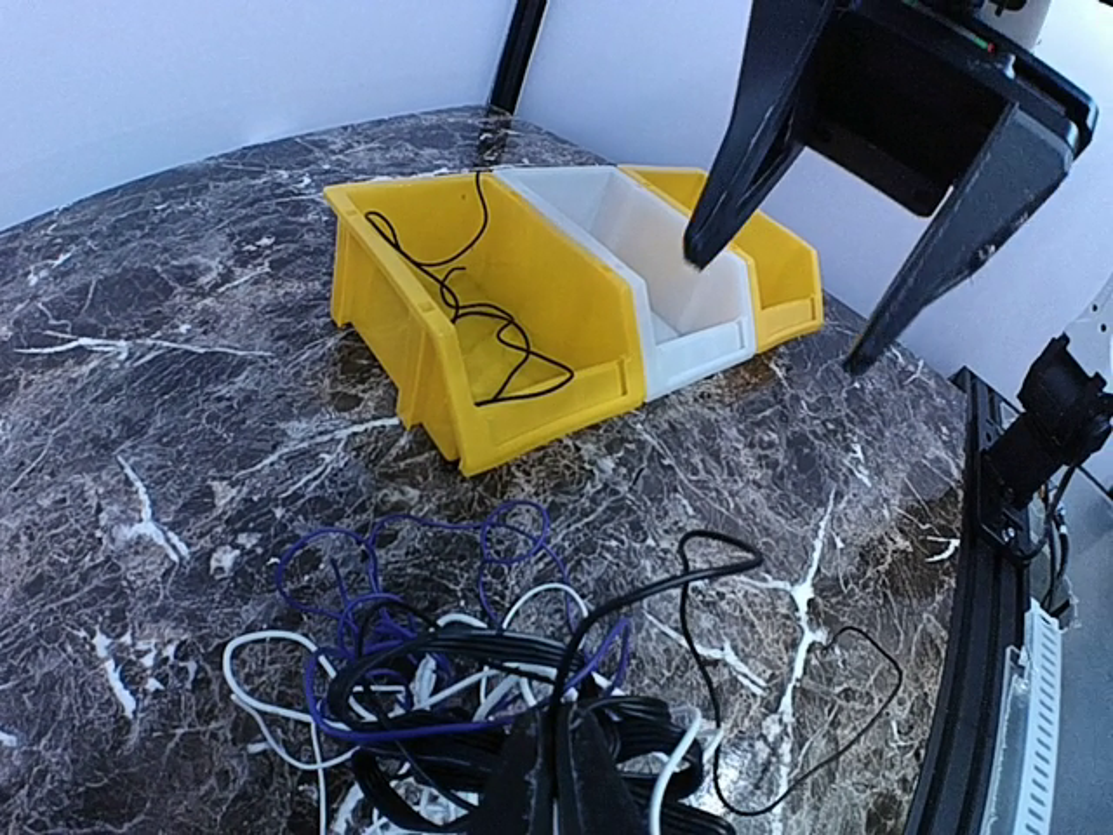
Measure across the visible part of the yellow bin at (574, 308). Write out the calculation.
Actual span ≈ 15.2 cm
Edge pixels: (362, 336), (630, 296)
Apparent span = √((630 − 362)² + (336 − 296)²) = 271 px
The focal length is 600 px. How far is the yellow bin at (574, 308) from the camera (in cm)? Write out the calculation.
Distance from the camera = focal length × actual span ÷ apparent span = 600 × 15.2 ÷ 271 = 33.7 cm
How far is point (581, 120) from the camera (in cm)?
75.8
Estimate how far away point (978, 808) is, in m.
0.22
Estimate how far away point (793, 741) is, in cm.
23.5
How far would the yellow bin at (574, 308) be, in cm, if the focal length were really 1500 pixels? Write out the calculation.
Distance from the camera = focal length × actual span ÷ apparent span = 1500 × 15.2 ÷ 271 = 84.1 cm
